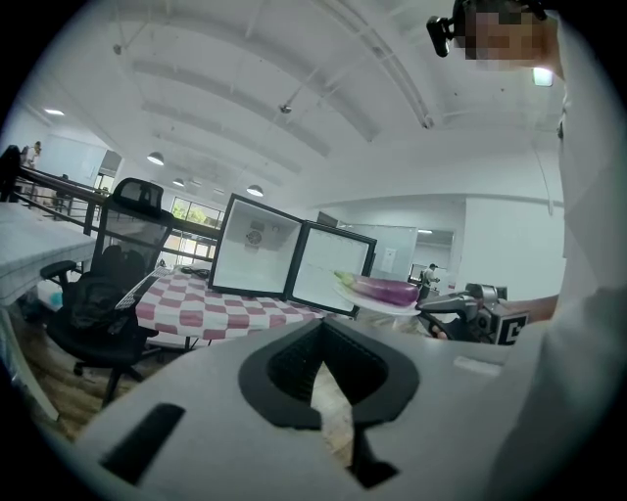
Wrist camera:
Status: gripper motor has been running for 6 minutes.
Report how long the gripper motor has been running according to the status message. The gripper motor has been running for 6 minutes.
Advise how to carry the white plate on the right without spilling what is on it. Keep it level and move slowly
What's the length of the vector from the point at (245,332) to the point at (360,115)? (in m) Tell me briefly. It's about 3.43m.
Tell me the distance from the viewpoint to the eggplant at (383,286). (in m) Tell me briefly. The depth is 0.24m.
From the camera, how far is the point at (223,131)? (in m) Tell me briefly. Maybe 2.82m.
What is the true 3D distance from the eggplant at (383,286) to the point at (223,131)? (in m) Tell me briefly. I get 4.75m.
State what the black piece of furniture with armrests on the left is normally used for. Sitting at a desk
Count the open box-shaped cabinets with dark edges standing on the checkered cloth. One
